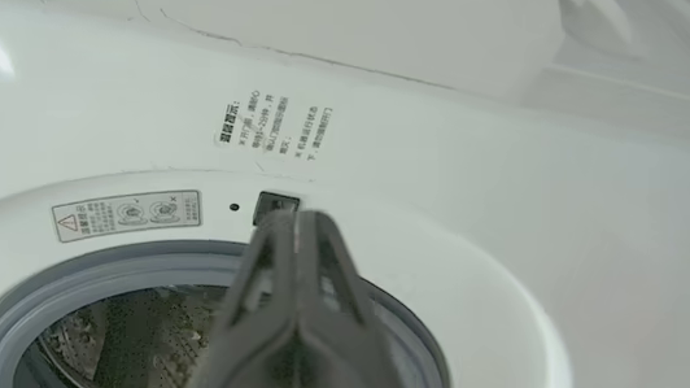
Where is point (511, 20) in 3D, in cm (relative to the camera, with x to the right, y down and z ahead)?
(10.0, -10.6, 40.2)

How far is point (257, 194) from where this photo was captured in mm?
340

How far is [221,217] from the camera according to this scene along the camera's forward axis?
1.142 ft

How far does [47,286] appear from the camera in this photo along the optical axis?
0.37 metres

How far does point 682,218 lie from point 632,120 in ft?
0.22

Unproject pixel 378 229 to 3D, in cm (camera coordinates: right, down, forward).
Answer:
(1.7, 1.9, 36.0)

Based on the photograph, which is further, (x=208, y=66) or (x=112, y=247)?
(x=112, y=247)

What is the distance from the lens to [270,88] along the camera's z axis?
0.28m

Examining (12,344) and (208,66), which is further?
(12,344)

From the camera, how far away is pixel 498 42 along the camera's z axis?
1.187ft

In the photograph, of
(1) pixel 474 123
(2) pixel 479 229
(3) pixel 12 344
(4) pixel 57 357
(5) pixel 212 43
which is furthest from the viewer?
(4) pixel 57 357

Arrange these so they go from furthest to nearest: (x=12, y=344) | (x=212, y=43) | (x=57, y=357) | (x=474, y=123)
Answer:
(x=57, y=357)
(x=12, y=344)
(x=474, y=123)
(x=212, y=43)

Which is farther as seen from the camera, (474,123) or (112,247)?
(112,247)

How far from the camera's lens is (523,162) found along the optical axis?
0.32m

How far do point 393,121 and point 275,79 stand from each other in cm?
5.7

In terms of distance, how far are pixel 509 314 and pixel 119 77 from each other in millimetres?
275

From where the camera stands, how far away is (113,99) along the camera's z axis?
0.905 ft

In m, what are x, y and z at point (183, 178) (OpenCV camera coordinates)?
(-0.084, -0.008, 0.328)

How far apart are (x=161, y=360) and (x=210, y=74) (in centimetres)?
55.4

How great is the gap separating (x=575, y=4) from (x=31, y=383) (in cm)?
50.5

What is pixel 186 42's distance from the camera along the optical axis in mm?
265

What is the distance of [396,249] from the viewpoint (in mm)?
372
